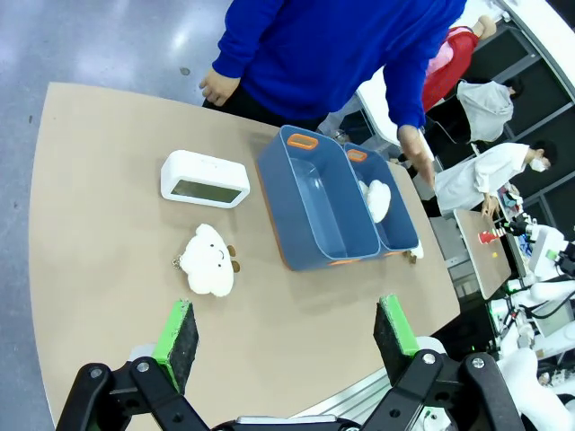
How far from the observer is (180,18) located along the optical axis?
6.876ft

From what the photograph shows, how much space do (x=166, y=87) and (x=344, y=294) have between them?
1.681 meters

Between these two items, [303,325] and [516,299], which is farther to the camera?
[516,299]

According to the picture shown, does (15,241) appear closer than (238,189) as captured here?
No

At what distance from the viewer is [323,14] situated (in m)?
0.574

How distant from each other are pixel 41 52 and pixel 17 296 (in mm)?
1317

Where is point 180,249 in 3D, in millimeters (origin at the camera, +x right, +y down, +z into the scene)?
(-159, 43, 467)

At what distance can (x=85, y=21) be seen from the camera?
151.3 centimetres

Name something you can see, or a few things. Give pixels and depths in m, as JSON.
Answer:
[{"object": "clock", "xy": [204, 180], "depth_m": 0.465}]

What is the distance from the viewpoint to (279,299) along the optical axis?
1.797 feet

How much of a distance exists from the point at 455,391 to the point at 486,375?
0.012 metres

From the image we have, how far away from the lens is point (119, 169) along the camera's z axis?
45.0 centimetres

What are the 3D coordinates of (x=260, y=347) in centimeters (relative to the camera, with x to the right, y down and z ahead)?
(-4.2, 19.8, 48.2)

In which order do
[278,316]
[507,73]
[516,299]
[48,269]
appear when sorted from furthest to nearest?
[507,73] > [516,299] > [278,316] > [48,269]

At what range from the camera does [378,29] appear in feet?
1.929

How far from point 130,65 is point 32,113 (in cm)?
70.1

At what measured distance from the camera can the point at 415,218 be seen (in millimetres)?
1067

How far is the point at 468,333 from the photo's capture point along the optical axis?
170.5 centimetres
